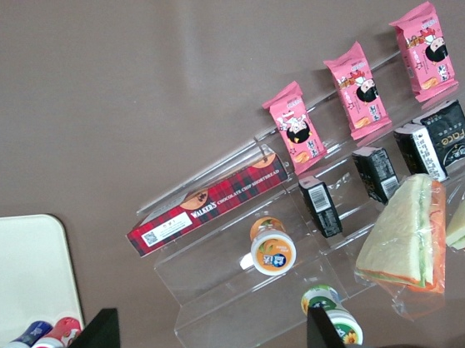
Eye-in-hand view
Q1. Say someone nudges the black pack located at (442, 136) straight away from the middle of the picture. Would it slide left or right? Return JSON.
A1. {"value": "right"}

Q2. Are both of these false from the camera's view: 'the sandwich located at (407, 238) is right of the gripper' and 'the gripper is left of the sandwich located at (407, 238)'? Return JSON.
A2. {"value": "no"}

